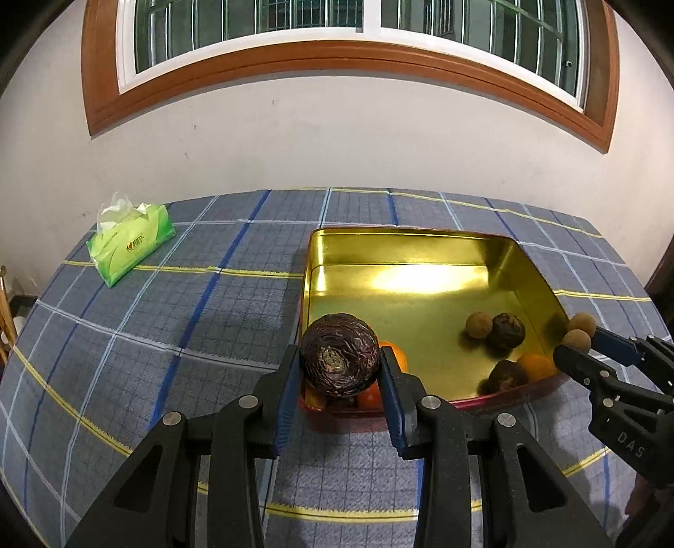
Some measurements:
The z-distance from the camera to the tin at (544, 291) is 204 millimeters.
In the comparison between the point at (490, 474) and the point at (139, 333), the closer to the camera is the point at (490, 474).
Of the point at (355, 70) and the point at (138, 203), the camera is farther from the point at (138, 203).
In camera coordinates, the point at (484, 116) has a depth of 427 millimeters.
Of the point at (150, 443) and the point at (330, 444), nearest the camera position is the point at (150, 443).
